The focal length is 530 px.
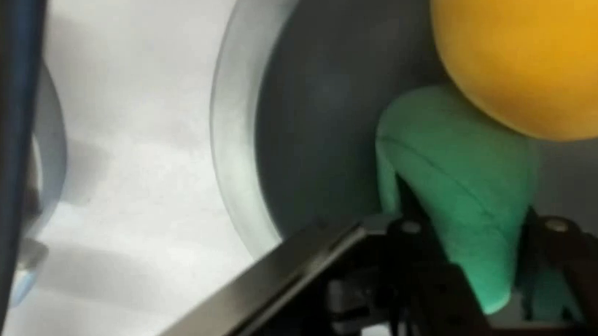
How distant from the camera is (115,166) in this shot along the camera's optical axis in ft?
0.48

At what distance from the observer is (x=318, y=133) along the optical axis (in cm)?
14.1

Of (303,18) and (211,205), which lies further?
(211,205)

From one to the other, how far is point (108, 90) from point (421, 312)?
9.1 cm

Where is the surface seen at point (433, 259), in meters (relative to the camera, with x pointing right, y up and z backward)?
(0.028, -0.019, -0.110)

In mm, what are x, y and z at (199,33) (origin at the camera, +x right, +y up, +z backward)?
(-22, 31, -123)

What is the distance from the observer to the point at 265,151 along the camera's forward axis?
13.8cm

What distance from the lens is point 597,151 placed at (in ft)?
0.46

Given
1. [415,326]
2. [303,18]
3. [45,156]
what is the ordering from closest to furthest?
[415,326] < [303,18] < [45,156]

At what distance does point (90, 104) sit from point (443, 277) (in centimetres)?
9.4

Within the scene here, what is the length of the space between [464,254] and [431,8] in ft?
0.19

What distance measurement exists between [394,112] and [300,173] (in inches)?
1.18

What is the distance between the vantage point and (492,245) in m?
0.12

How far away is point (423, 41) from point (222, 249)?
0.08 metres

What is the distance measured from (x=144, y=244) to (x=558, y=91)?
0.12 metres

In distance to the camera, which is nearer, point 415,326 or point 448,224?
point 415,326

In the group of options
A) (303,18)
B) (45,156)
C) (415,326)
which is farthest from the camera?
(45,156)

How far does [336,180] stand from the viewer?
14.7cm

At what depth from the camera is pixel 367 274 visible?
0.378ft

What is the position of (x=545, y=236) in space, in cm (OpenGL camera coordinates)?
(5.7, -1.6, -11.8)

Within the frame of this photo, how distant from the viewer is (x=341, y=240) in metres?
0.12

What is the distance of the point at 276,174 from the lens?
142 millimetres
